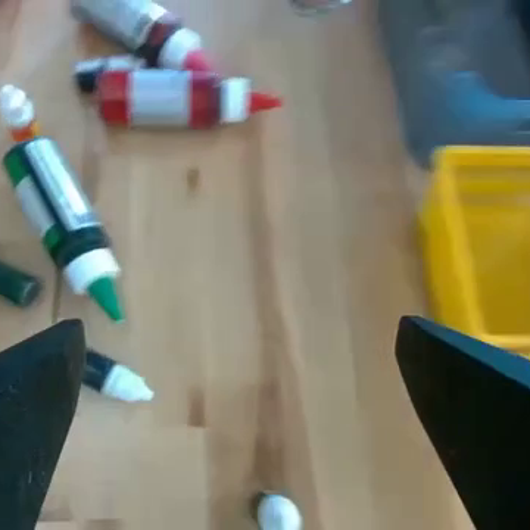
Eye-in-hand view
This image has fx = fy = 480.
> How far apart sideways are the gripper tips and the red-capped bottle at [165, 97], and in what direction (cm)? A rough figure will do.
About 4cm to the left.
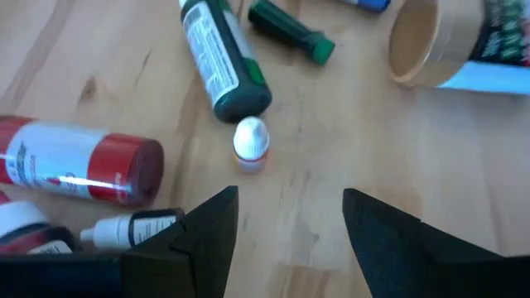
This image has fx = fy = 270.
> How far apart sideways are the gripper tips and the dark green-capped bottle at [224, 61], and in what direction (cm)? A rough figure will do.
About 3cm to the left.
